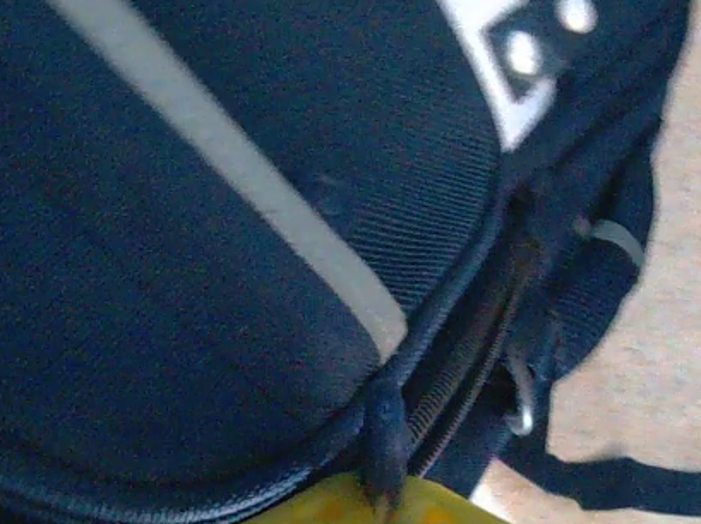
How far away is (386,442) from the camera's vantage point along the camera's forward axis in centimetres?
8.3

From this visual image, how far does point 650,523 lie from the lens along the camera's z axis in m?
0.34

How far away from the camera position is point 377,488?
8.1 centimetres

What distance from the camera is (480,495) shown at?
272 millimetres

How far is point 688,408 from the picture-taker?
14.75 inches

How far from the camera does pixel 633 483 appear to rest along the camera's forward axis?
0.34 metres

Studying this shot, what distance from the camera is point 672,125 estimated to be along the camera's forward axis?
38.3 centimetres

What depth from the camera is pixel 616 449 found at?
332 millimetres

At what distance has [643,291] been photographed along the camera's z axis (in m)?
0.35

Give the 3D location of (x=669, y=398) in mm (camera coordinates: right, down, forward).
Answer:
(178, 76, 364)
